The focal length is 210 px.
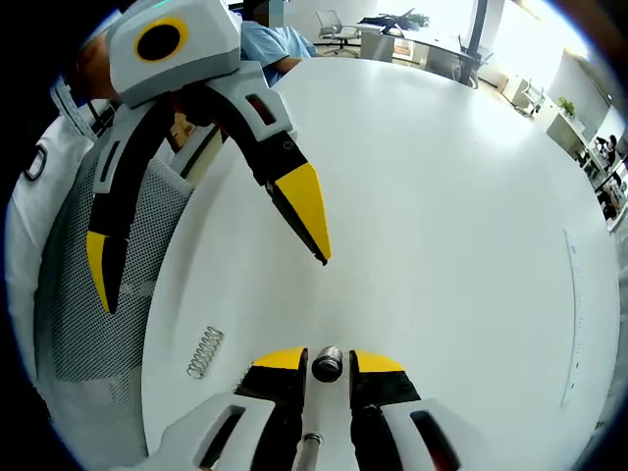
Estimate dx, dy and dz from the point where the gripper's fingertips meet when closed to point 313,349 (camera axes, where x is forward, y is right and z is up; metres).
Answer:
(0.021, -0.011, -0.013)

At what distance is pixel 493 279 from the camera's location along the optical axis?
155 millimetres

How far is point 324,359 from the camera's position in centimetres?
9.7

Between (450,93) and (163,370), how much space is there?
0.66 m

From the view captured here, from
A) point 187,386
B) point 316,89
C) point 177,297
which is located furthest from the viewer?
point 316,89

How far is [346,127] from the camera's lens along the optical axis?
0.24 metres

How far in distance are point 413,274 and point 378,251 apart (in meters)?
0.04

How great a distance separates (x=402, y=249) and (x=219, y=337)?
0.17m

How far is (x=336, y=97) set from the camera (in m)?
0.27

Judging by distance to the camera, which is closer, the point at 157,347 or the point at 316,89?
the point at 157,347

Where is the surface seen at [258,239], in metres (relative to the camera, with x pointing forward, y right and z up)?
(0.182, -0.058, 0.010)

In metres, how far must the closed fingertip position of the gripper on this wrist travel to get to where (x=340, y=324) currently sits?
0.03

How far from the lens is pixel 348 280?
165mm

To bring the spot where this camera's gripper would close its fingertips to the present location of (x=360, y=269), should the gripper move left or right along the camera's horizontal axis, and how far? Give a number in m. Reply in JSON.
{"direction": "right", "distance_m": 0.027}

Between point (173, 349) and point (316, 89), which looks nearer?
point (173, 349)

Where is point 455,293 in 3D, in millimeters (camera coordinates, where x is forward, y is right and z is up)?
(154, 117, -37)

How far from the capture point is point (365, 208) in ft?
0.62

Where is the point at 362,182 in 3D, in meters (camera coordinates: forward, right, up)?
(0.200, 0.040, 0.070)

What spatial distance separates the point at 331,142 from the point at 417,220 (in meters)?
0.14

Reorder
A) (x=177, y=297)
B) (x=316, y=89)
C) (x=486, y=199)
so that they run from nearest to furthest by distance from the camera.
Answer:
(x=177, y=297), (x=486, y=199), (x=316, y=89)

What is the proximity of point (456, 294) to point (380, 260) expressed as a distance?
0.08 metres

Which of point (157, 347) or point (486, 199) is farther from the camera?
point (486, 199)

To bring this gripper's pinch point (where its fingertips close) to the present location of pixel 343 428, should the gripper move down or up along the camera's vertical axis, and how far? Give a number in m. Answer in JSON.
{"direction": "down", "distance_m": 0.077}

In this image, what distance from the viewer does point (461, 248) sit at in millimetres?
168

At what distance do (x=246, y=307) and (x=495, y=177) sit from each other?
338 millimetres

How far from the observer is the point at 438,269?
0.16 meters

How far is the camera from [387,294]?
6.24 inches
